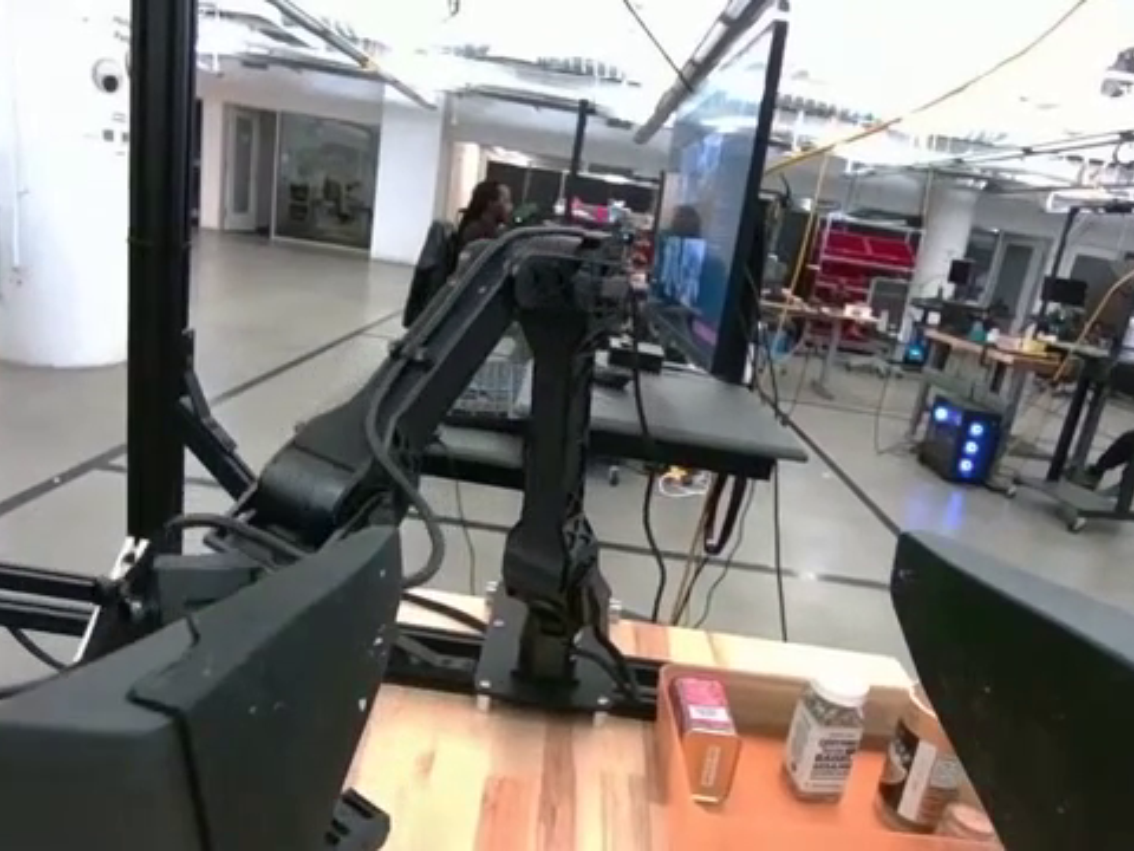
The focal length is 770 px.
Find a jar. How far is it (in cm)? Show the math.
Location: (828, 710)
Edges: (810, 800), (839, 673)
Apparent size = √((839 - 810)² + (800 - 673)²) = 130 px
Actual size ≈ 10.9 cm
Distance from the camera = focal length · actual size / apparent size = 770 · 10.9 / 130 = 64.6 cm
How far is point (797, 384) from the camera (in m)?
5.714
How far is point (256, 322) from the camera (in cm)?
481.3
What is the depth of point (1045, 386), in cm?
438.8
